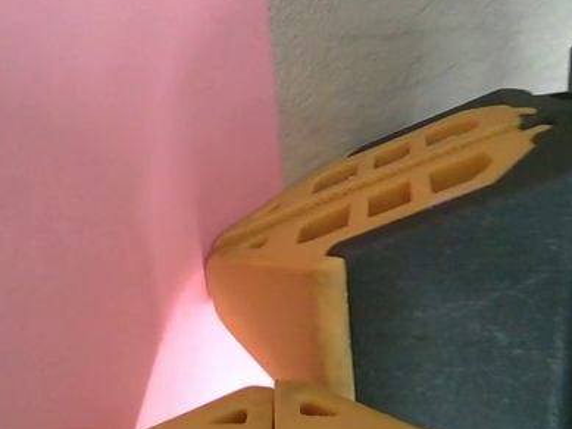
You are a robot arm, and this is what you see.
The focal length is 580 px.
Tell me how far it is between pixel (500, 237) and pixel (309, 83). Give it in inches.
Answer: Around 2.2 in
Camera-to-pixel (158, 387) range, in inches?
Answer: Around 4.7 in
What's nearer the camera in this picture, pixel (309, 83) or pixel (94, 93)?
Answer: Pixel (94, 93)
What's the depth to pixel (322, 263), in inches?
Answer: Around 3.3 in
